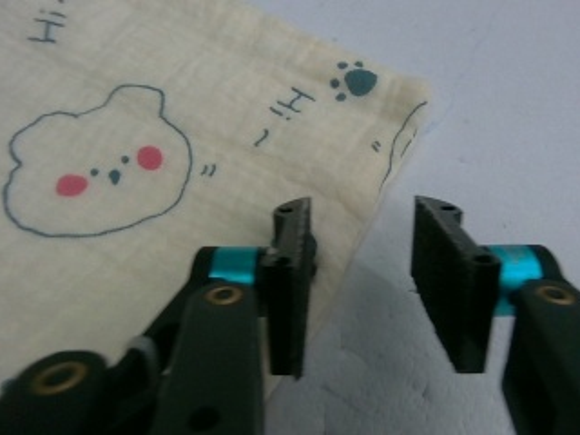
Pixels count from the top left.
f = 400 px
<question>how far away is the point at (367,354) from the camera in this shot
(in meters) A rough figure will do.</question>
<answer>~0.11 m</answer>
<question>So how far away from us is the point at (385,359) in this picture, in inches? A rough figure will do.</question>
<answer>~4 in</answer>
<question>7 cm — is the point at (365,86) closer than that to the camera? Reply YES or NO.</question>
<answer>NO</answer>
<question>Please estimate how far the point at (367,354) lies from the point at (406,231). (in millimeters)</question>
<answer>~38 mm</answer>
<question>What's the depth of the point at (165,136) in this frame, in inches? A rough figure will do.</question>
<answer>~5 in</answer>
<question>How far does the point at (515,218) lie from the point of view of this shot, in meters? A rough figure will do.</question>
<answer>~0.12 m</answer>
